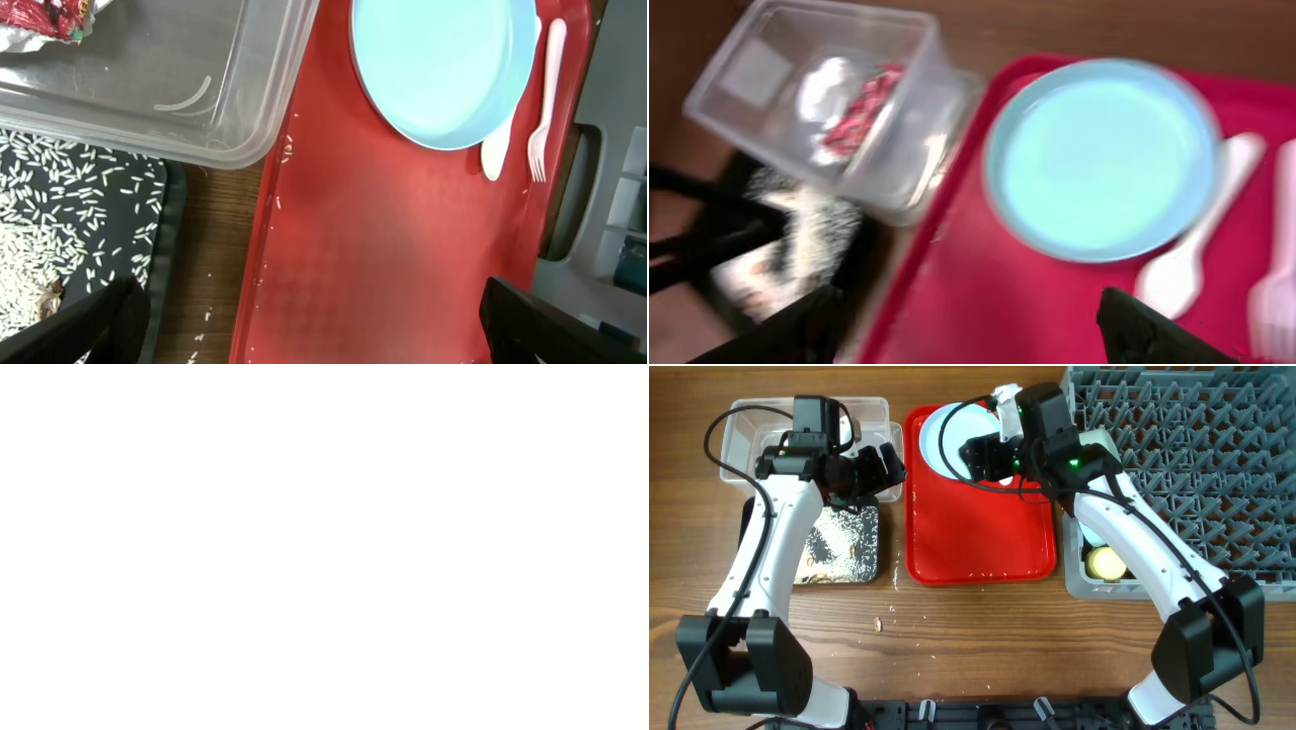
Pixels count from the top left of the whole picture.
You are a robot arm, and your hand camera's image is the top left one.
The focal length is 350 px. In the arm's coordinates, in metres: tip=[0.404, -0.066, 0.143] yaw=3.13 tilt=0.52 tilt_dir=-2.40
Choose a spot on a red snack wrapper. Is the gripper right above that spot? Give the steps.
Red snack wrapper: at (35, 3)
Going straight down, the gripper lands at: (225, 197)
Gap right in the picture ≈ -0.088 m
Gap up in the picture ≈ 0.102 m
Picture right, in the arm's axes = (cos(yaw), sin(yaw)) = (cos(3.13), sin(3.13)) = (-1.000, 0.012)
Picture up, in the arm's axes = (-sin(yaw), cos(yaw)) = (-0.012, -1.000)
Move = gap right × picture right + gap up × picture up = -0.088 × (-1.000, 0.012) + 0.102 × (-0.012, -1.000) = (0.087, -0.103) m
New position = tip + move = (0.404, -0.066) + (0.087, -0.103) = (0.491, -0.169) m
Length of the move = √(0.087² + (-0.103)²) = 0.135 m
Lined up (within 0.02 m)? 0.135 ≥ 0.02, so no
